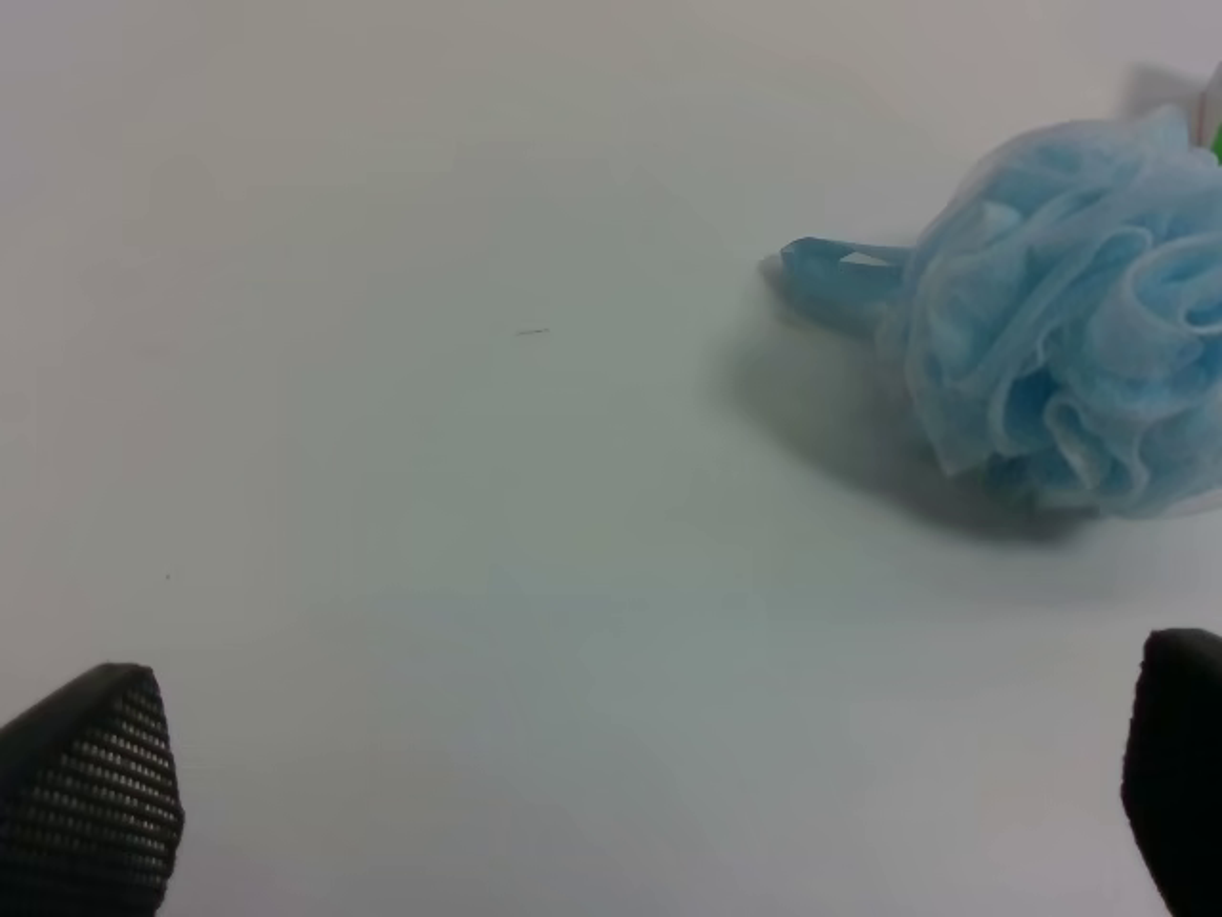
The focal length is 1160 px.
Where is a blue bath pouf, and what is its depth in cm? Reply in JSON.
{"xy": [1070, 316], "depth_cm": 34.0}
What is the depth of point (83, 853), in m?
0.10
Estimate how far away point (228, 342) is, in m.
0.44
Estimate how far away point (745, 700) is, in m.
0.38
